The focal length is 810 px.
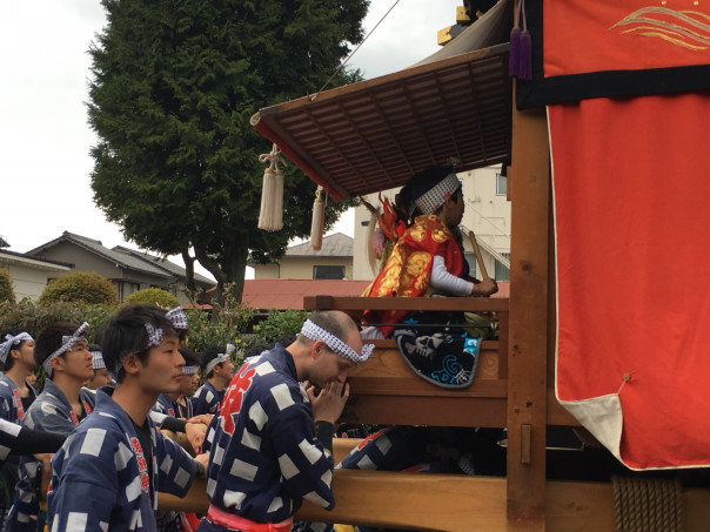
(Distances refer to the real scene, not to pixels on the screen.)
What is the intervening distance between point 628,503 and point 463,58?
216cm

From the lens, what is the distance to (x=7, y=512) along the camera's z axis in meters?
5.66

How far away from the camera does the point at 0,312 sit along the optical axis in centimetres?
1174

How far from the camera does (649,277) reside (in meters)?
3.42

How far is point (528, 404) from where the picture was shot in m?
3.55

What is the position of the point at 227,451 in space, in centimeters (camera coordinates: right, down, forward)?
(-55, 80, 348)

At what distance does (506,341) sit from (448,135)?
6.12ft

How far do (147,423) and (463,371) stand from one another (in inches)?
59.2

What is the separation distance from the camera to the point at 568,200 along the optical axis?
3.51 meters

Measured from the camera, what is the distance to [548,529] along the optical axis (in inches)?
141

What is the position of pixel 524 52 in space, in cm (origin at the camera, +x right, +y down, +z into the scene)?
(76, -96, 361)

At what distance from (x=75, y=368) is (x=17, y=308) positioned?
7072mm

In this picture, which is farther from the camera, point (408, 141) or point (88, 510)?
point (408, 141)

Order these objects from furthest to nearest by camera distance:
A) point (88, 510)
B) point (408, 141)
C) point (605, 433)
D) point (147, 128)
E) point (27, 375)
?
1. point (147, 128)
2. point (27, 375)
3. point (408, 141)
4. point (605, 433)
5. point (88, 510)

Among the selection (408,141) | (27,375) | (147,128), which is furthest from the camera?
(147,128)

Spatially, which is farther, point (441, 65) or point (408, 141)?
point (408, 141)

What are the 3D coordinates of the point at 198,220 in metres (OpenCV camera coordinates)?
(-4.10, -1.20, 21.11)

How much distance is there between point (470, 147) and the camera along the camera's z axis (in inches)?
218

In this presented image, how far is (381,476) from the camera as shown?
394 centimetres

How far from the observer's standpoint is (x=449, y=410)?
386 centimetres

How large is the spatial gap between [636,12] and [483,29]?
30.4 inches

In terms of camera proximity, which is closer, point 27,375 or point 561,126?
point 561,126

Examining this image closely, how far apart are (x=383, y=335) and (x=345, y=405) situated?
1.78ft
